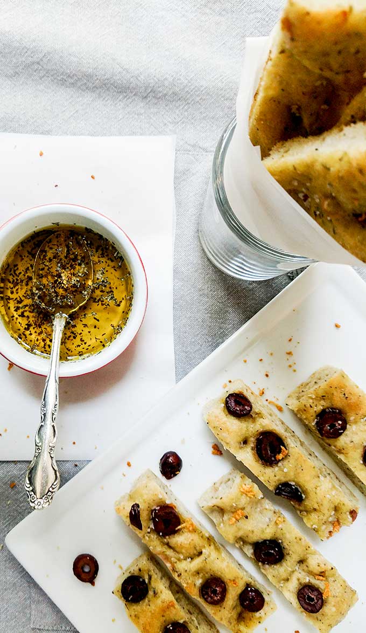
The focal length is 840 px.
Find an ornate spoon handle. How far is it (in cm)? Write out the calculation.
Position in the image: (47, 432)
Edge pixels: (39, 508), (60, 314)
Size in pixels = sqrt((60 - 39)^2 + (508 - 314)^2) = 195 px
Real size: about 10.3 cm
Distance from the camera = focal length * real size / size in pixels = 840 * 10.3 / 195 = 44.4 cm
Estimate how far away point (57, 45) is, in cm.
49.9
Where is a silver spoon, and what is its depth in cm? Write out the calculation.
Position in the image: (58, 301)
Edge pixels: (39, 508), (68, 230)
Size in pixels = sqrt((68 - 39)^2 + (508 - 230)^2) = 280 px
Real size: about 15.4 cm
Distance from the camera = focal length * real size / size in pixels = 840 * 15.4 / 280 = 46.2 cm
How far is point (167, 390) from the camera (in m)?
0.497
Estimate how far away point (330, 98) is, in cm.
35.6
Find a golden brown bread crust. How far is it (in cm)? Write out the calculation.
Position in the image: (289, 467)
Edge pixels: (217, 399), (350, 524)
Size in pixels = sqrt((350 - 217)^2 + (524 - 399)^2) = 183 px
Real size: about 10.5 cm
Distance from the camera = focal length * real size / size in pixels = 840 * 10.5 / 183 = 48.2 cm
